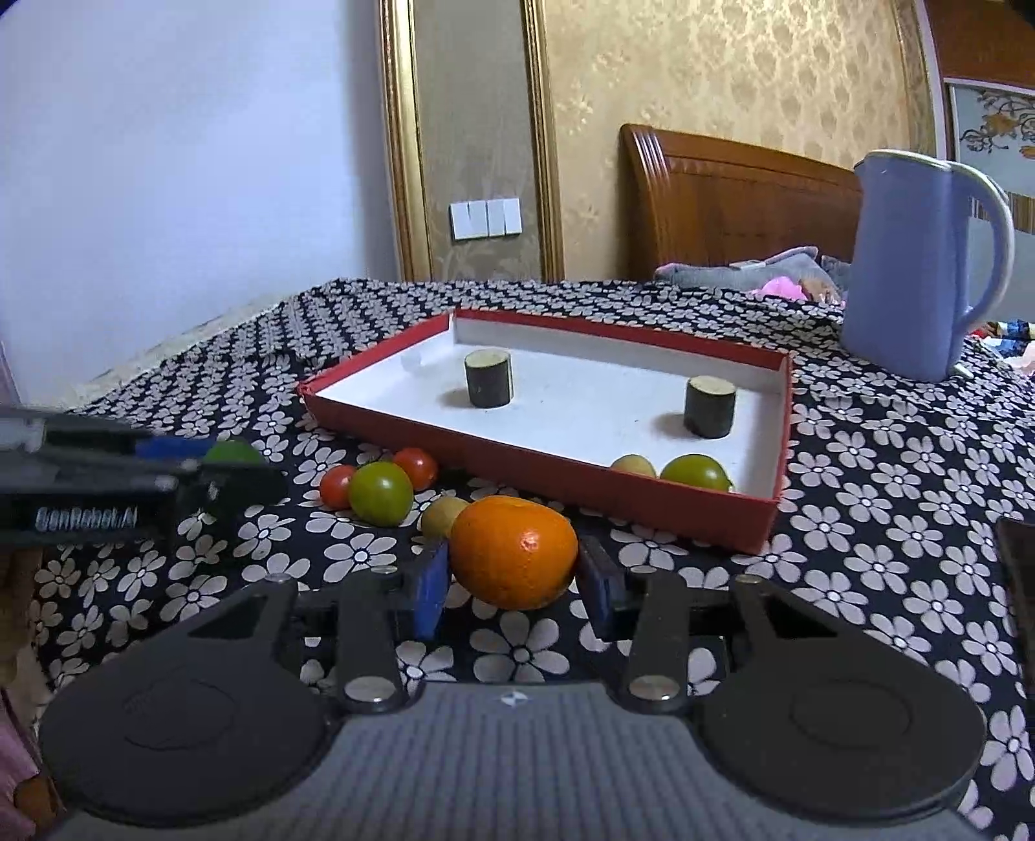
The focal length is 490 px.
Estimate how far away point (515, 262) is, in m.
1.156
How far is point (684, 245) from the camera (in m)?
1.192
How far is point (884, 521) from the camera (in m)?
0.202
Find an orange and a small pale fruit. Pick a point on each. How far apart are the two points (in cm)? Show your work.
Orange: pixel (514, 550), depth ≈ 12.1 cm
Small pale fruit: pixel (632, 464), depth ≈ 23.2 cm
Difference in the image plane ≈ 6.0 cm
Depth difference = 23.2 - 12.1 = 11.1 cm
Distance = sqrt(difference in the image plane^2 + depth difference^2) = sqrt(6.0^2 + 11.1^2) = 12.6 cm
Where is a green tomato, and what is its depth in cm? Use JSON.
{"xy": [697, 473], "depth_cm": 21.5}
